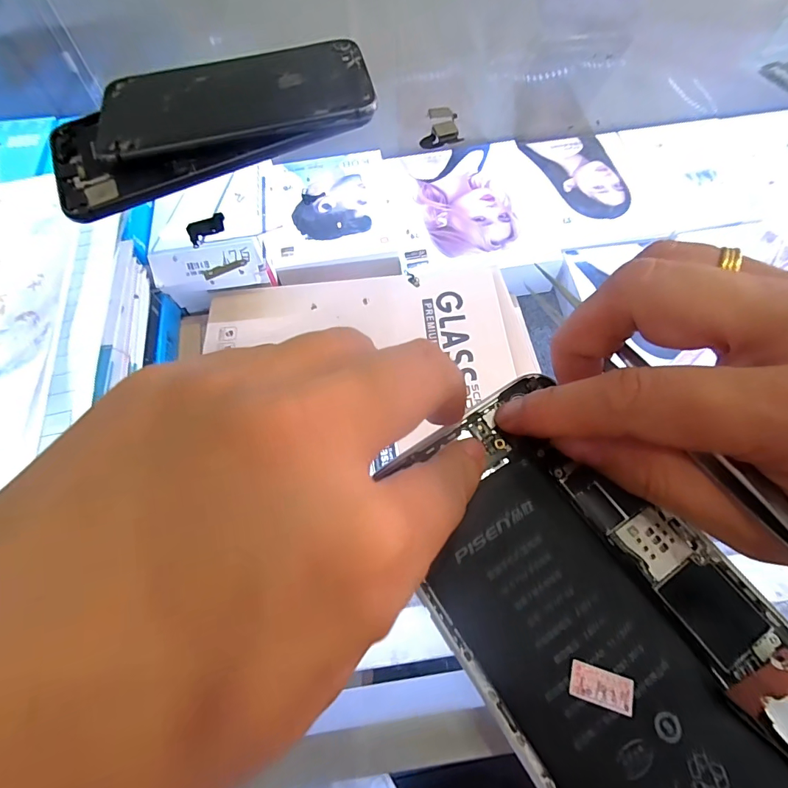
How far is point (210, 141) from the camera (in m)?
0.206
